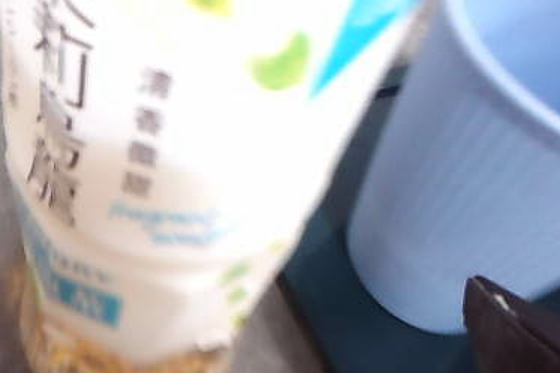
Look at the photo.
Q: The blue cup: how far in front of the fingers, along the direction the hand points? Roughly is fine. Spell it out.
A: four centimetres
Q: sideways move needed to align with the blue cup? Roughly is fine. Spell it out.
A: right by seven centimetres
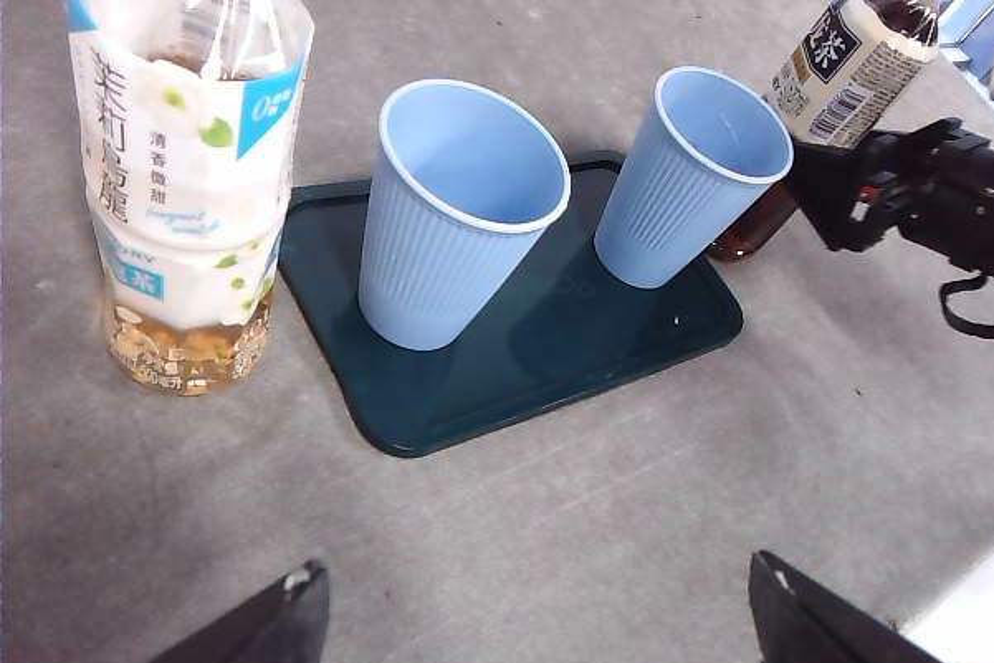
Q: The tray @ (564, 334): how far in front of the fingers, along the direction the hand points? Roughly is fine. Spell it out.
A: thirty-one centimetres
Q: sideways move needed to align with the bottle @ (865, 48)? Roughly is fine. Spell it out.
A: right by seventeen centimetres
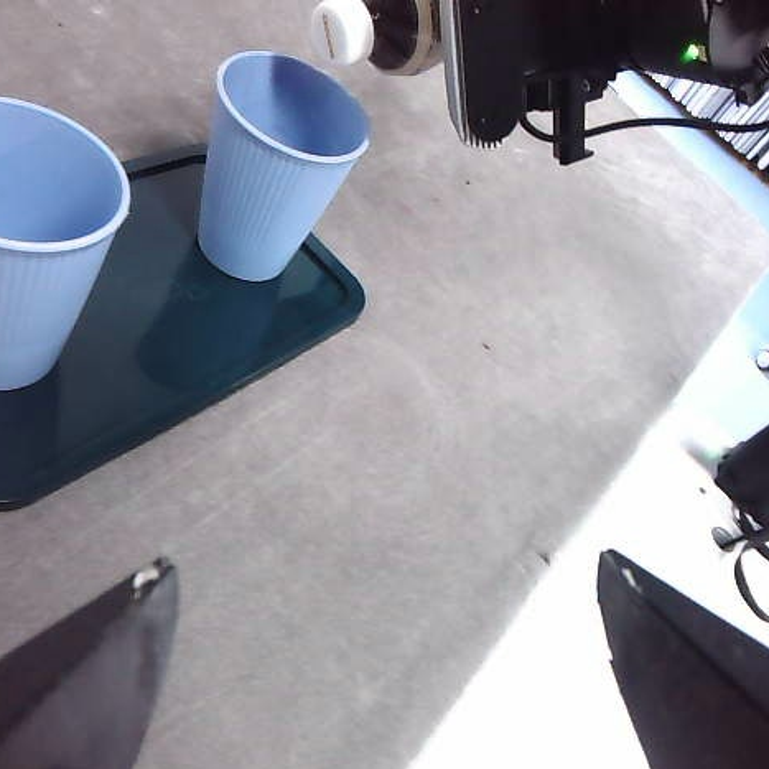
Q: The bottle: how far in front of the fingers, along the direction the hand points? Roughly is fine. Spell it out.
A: thirty-three centimetres
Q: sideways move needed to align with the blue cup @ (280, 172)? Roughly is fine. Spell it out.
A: left by six centimetres
